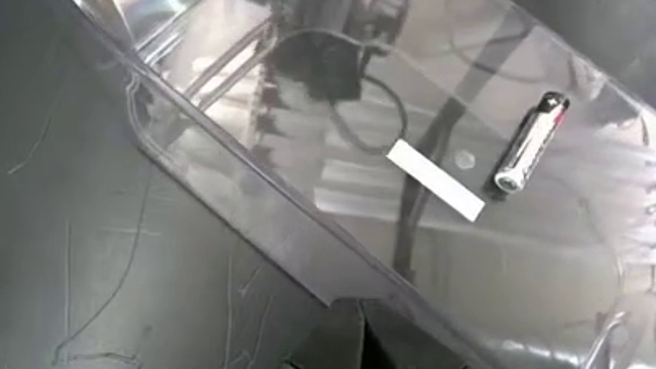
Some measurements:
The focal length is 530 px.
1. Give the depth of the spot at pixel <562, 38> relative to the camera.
24.1 cm.
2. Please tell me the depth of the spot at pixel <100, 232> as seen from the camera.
17.8 cm.
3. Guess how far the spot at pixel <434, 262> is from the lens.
19.5 cm.
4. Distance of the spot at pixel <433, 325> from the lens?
18.7 cm.
